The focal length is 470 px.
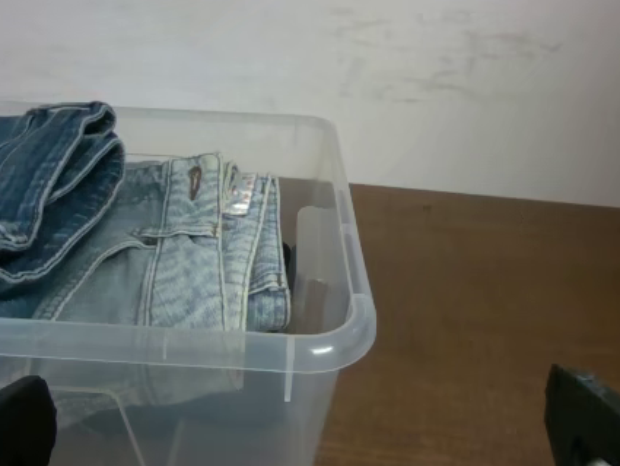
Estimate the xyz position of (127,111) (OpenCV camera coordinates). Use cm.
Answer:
(-15.4, -10.2, 38.7)

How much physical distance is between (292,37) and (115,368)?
18.29 inches

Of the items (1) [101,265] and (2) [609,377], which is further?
(2) [609,377]

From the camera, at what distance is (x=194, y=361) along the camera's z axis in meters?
0.16

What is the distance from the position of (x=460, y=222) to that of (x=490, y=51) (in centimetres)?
19.3

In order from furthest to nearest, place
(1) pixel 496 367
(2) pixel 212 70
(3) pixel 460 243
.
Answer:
(2) pixel 212 70, (3) pixel 460 243, (1) pixel 496 367

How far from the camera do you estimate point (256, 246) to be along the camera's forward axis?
28.8 centimetres

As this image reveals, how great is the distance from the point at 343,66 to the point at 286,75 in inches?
2.70

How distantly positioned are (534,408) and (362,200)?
0.31 meters

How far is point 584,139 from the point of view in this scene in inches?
22.74

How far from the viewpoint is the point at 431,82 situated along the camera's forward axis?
55.9cm

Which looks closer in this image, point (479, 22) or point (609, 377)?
point (609, 377)

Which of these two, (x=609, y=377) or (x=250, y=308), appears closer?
(x=250, y=308)

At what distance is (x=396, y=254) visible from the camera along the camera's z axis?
1.558ft

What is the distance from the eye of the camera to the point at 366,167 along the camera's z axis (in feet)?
2.02

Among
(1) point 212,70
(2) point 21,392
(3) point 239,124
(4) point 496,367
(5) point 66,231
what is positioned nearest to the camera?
(2) point 21,392

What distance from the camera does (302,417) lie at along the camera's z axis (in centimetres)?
20.1

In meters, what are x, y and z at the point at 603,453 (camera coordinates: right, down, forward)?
(0.047, 0.035, 0.079)

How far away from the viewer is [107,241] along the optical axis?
0.888 ft

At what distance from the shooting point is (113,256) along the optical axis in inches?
10.50

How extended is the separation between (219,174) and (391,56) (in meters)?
0.32

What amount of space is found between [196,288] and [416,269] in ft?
0.87

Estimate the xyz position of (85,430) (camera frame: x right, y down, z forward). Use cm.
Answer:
(-10.2, 8.9, 20.8)
